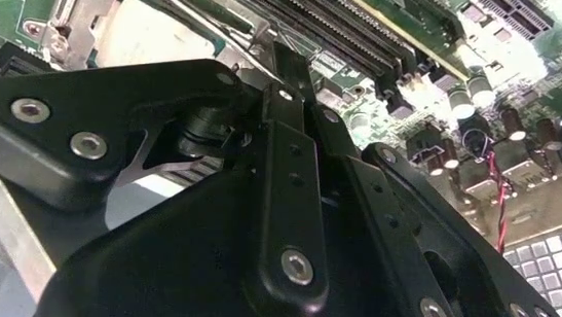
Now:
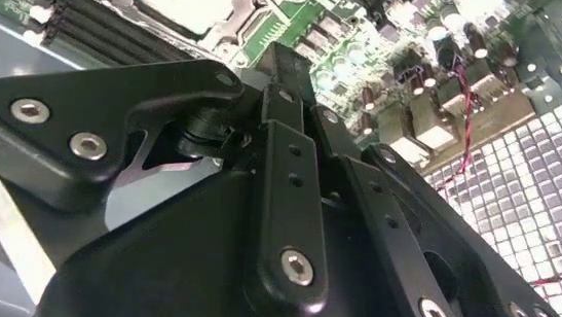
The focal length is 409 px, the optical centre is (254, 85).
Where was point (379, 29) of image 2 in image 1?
[391, 110]
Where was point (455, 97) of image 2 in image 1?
[483, 181]
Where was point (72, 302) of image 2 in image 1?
on the gripper
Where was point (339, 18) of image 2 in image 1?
[340, 87]
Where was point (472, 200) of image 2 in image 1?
out of view
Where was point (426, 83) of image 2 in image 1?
[447, 165]
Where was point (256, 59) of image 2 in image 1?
hidden
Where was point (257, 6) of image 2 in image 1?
hidden
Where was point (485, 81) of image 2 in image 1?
[521, 166]
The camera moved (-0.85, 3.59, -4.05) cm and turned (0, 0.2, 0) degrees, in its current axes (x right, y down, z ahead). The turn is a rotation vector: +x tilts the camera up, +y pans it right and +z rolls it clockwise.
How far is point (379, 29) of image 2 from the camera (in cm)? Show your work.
In image 1: (391, 110)
Lens distortion: small
With the camera's turn undone = (391, 110) rotated by (0, -0.2, 0) degrees = (389, 110)
Shift in y = 110 − 29 = 81 px
Pixels from centre = 110 − 85 = 25 px
Depth = (focal length × move down − pixels from centre × move ahead) ÷ shift = (409 × 3.59 − 25 × (-4.05)) ÷ 81 = (1468.31 − (-101.25)) ÷ 81 = 1569.56 ÷ 81 = 19.4 cm
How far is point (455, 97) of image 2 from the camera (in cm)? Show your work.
In image 1: (483, 181)
Lens distortion: small
With the camera's turn undone = (483, 181) rotated by (0, -0.2, 0) degrees = (481, 181)
Shift in y = 181 − 97 = 84 px
Pixels from centre = 181 − 85 = 96 px
Depth = (focal length × move down − pixels from centre × move ahead) ÷ shift = (409 × 3.59 − 96 × (-4.05)) ÷ 84 = (1468.31 − (-388.8)) ÷ 84 = 1857.11 ÷ 84 = 22.1 cm
